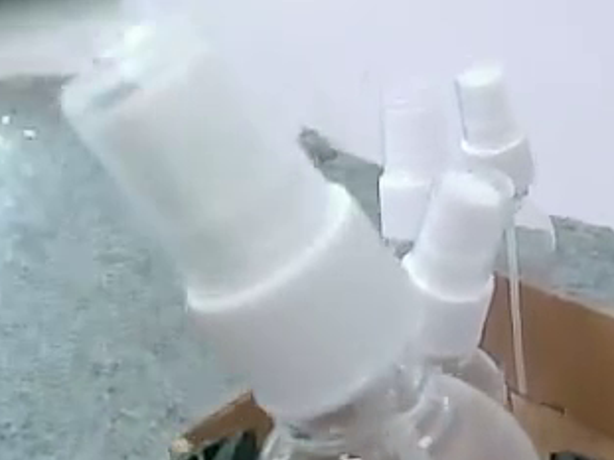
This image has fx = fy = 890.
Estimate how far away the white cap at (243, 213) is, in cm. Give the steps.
Physical size: about 1.7 cm
Opposite edges: (174, 263), (311, 166)
Size in the image = sqrt((311 - 174)^2 + (263 - 166)^2) = 168 px
Depth = focal length * physical size / size in the image = 890 * 1.7 / 168 = 9.0 cm
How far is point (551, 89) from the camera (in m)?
0.497
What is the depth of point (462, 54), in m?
0.521
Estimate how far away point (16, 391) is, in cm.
36.7
